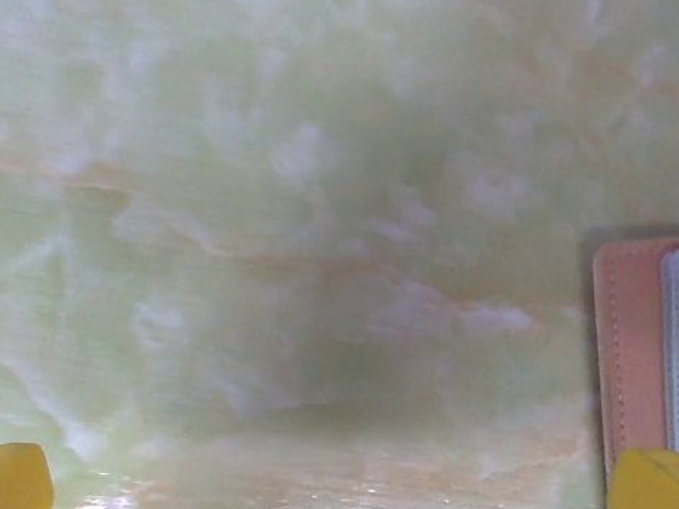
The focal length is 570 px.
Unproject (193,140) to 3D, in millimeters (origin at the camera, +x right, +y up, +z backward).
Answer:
(-35, 27, -135)

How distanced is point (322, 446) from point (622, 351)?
8.0 centimetres

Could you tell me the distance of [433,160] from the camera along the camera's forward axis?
0.14 meters

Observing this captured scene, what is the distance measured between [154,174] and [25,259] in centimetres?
3.6

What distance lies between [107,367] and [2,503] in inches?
2.18

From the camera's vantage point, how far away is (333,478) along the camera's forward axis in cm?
13.8

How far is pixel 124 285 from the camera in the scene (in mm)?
133

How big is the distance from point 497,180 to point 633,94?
0.04 m

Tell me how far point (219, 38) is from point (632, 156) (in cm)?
10.8

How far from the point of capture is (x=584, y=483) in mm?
144

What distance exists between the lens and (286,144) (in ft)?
0.45

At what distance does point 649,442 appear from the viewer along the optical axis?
14.6cm

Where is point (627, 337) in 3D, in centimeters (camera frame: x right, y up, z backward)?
(7.4, -2.1, -14.6)

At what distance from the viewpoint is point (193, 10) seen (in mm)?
135

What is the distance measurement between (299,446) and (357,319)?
0.03 m

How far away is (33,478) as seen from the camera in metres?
0.09

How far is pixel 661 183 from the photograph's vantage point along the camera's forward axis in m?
0.15

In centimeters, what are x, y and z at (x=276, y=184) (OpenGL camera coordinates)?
(-1.5, 1.7, -13.7)
